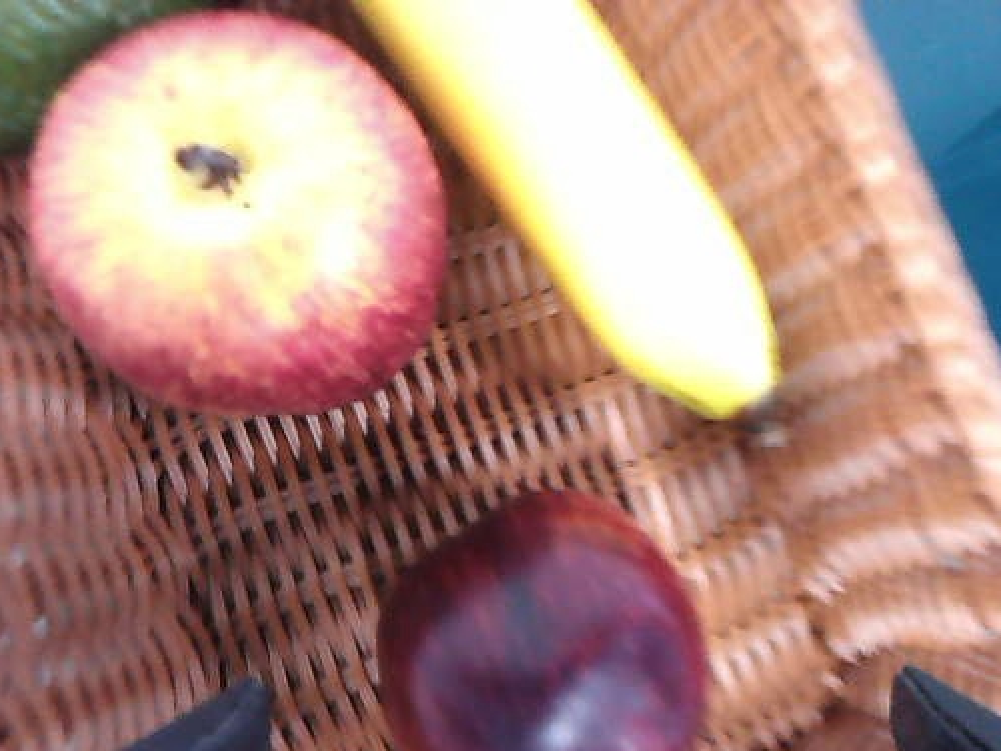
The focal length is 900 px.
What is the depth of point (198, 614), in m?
0.196
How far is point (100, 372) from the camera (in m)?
0.196
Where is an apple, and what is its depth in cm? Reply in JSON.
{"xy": [234, 206], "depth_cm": 14.2}
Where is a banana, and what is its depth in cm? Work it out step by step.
Pixel: (570, 190)
Opposite edges: (517, 232), (668, 120)
Apparent size = sqrt((668 - 517)^2 + (232 - 120)^2) = 188 px
Real size ≈ 3.8 cm
Depth = focal length * real size / apparent size = 900 * 3.8 / 188 = 18.2 cm
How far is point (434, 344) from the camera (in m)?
0.211
